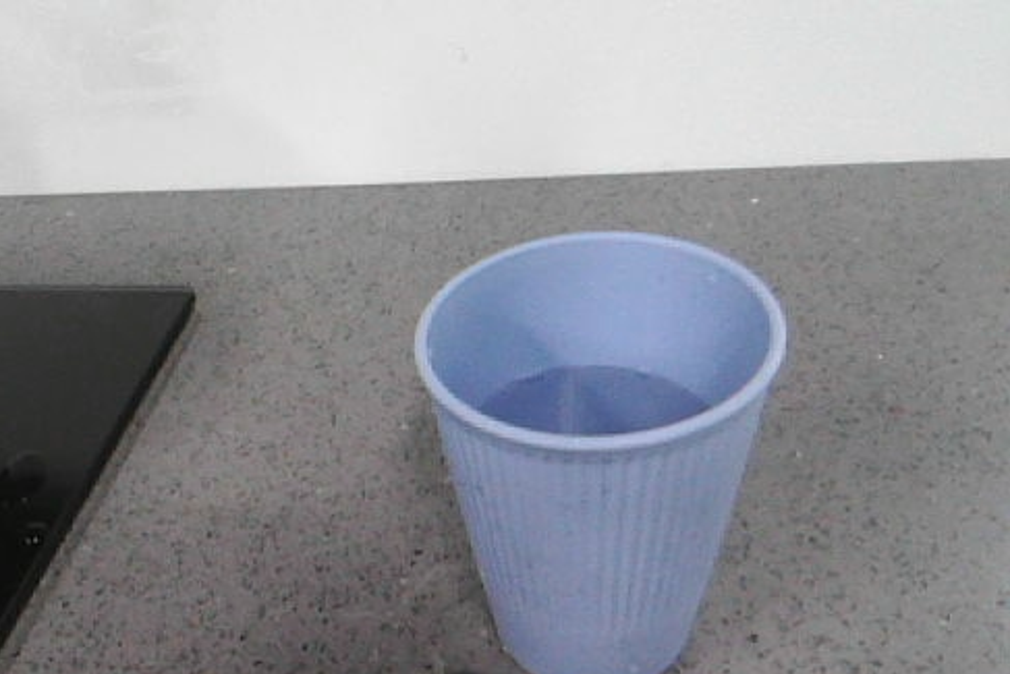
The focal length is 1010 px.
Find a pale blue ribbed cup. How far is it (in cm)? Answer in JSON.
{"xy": [594, 482], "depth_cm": 21.4}
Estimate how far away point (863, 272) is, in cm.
41.2
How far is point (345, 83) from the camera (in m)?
0.497
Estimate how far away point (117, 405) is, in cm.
41.3
